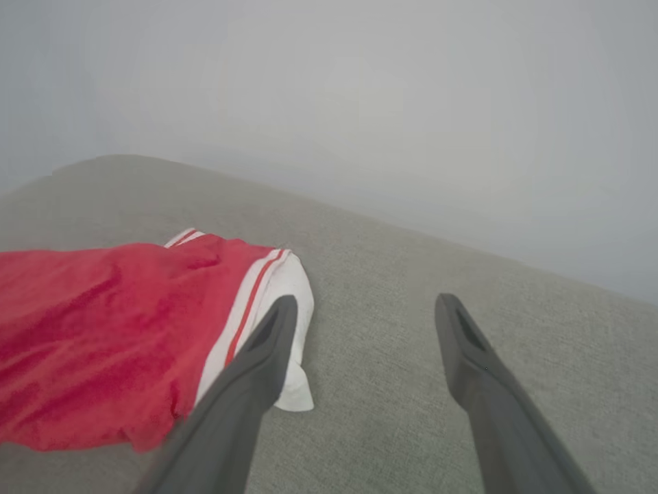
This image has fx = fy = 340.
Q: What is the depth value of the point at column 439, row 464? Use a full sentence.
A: Measured from the camera, the point at column 439, row 464 is 17.1 centimeters away.
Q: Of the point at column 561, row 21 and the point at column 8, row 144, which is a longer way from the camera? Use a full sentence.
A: Looking at the point at column 561, row 21 and the point at column 8, row 144, the one further back is the point at column 8, row 144.
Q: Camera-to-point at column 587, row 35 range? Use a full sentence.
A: Seen from the camera, the point at column 587, row 35 lies at a depth of 27.4 centimeters.
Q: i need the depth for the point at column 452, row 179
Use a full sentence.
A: The point at column 452, row 179 lies at roughly 41.4 centimeters from the camera.
